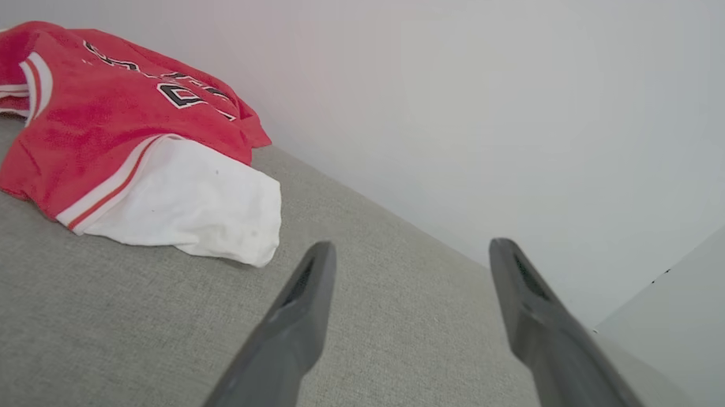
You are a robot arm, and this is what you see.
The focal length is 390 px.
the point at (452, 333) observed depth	35 centimetres
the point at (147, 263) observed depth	26 centimetres
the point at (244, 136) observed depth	38 centimetres
